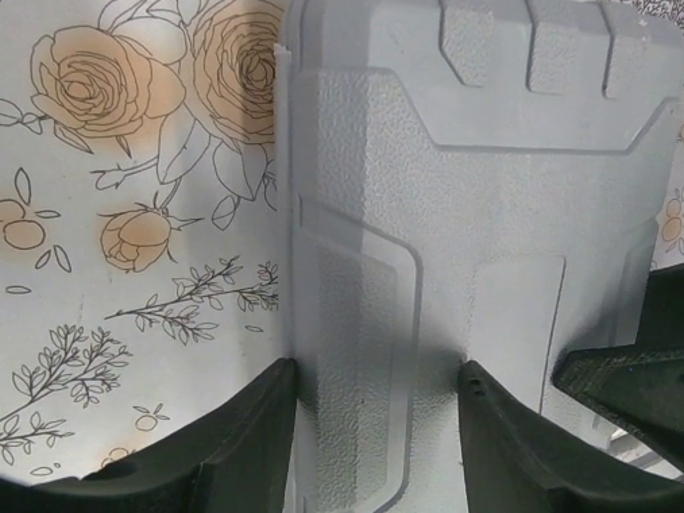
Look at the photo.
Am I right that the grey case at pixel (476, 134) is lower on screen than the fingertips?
no
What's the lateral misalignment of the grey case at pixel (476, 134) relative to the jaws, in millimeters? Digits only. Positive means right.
25
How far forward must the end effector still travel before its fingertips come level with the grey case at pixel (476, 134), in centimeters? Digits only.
3.0
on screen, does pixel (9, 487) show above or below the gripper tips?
below
